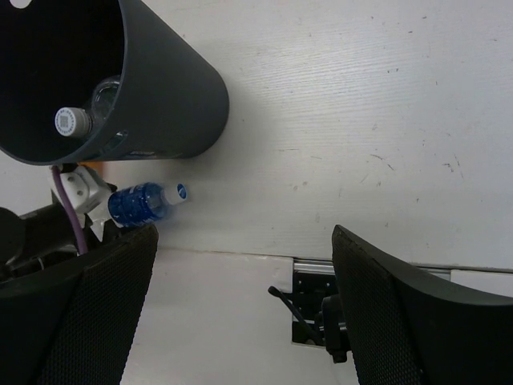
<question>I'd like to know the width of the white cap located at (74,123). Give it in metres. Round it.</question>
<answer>Around 0.04 metres, I'd say.</answer>
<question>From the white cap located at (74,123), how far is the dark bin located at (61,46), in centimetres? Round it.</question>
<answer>Around 11 centimetres.</answer>
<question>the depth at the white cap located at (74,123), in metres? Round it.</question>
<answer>That's 0.31 metres.</answer>
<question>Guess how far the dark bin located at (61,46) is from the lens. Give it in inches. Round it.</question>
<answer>Its depth is about 14 inches.</answer>
